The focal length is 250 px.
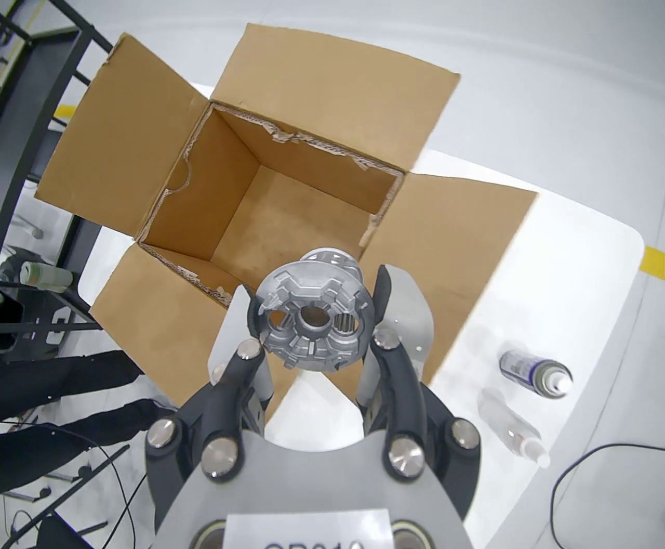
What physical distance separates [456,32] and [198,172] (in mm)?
1463

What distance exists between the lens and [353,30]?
3.983 feet

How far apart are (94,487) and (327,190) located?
6.177ft

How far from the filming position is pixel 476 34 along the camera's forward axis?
1041 millimetres

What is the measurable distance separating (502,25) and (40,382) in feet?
7.64

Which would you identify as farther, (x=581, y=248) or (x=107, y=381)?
(x=107, y=381)

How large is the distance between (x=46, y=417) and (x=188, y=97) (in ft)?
6.85

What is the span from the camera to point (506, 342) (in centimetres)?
35.9

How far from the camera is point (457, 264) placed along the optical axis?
0.724ft

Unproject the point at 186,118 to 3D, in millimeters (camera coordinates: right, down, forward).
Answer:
(-187, -223, 347)

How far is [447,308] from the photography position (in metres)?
0.21

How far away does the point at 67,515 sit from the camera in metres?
1.26

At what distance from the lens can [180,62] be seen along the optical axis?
1.48 metres

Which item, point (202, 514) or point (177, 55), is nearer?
point (202, 514)

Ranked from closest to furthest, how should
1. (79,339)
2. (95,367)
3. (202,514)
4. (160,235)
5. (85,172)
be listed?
(202,514)
(85,172)
(160,235)
(95,367)
(79,339)

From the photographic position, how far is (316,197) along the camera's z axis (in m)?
0.46

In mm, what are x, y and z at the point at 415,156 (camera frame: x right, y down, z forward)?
(106, -130, 267)

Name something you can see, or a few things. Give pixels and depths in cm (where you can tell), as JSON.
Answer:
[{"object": "metal hub", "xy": [314, 322], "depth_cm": 11.9}, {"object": "spray can", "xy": [534, 371], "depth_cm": 27.8}, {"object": "clear bottle", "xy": [512, 429]}]
